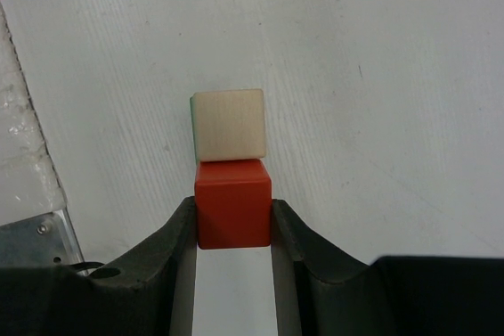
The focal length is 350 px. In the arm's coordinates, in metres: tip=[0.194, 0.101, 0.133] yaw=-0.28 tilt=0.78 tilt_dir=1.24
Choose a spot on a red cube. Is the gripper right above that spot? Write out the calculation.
Red cube: pixel (232, 204)
Going straight down, the gripper lands at: (238, 198)
Gap right in the image ≈ -0.002 m
Gap up in the image ≈ 0.001 m
Image right, in the arm's axes = (cos(yaw), sin(yaw)) = (cos(-0.28), sin(-0.28)) = (0.961, -0.276)
Image up, in the arm's axes = (-sin(yaw), cos(yaw)) = (0.276, 0.961)
Move = gap right × image right + gap up × image up = -0.002 × (0.961, -0.276) + 0.001 × (0.276, 0.961) = (-0.002, 0.002) m
New position = tip + move = (0.194, 0.101) + (-0.002, 0.002) = (0.192, 0.103) m
Length of the move = √((-0.002)² + 0.002²) = 0.003 m
Lined up (within 0.02 m)? 0.003 < 0.02, so yes
